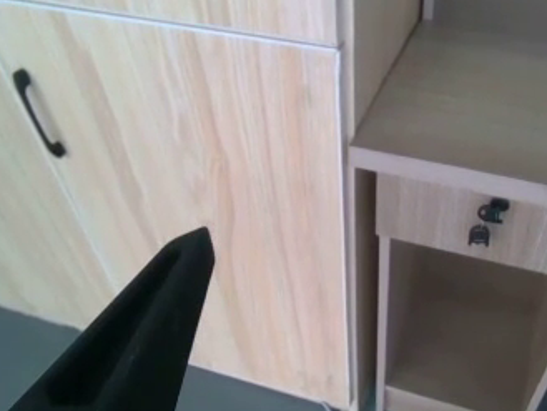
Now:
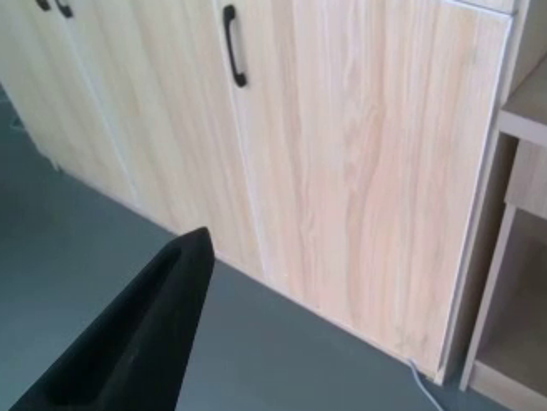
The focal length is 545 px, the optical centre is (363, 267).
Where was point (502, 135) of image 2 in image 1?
[358, 171]
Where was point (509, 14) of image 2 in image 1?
[335, 47]
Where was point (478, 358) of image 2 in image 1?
[387, 384]
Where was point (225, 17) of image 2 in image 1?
[18, 84]
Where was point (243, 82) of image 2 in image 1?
[61, 151]
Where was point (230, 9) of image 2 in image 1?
[22, 74]
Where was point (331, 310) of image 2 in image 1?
[226, 367]
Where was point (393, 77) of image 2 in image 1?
[227, 126]
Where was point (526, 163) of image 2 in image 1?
[388, 195]
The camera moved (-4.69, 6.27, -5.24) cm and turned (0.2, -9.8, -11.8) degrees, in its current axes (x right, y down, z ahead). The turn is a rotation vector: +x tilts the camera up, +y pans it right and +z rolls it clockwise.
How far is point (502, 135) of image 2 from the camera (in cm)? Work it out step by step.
Same point in image 1: (358, 171)
Lens distortion: small
With the camera's turn undone = (358, 171) rotated by (-0.2, 9.8, 11.8) degrees = (471, 182)
Parallax in y = 182 - 135 = 47 px
Pixels from centre = 182 - 267 = -85 px
Depth = (focal length × move down - pixels from centre × move ahead) / parallax = (545 × 6.27 - (-85) × (-5.24)) / 47 = (3417.15 - 445.4) / 47 = 2971.75 / 47 = 63.2 cm
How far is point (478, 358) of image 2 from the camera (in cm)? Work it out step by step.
Same point in image 1: (387, 384)
Lens distortion: small
With the camera's turn undone = (387, 384) rotated by (-0.2, 9.8, 11.8) degrees = (456, 400)
Parallax in y = 400 - 358 = 42 px
Pixels from centre = 400 - 267 = 133 px
Depth = (focal length × move down - pixels from centre × move ahead) / parallax = (545 × 6.27 - 133 × (-5.24)) / 42 = (3417.15 - (-696.92)) / 42 = 4114.07 / 42 = 98.0 cm
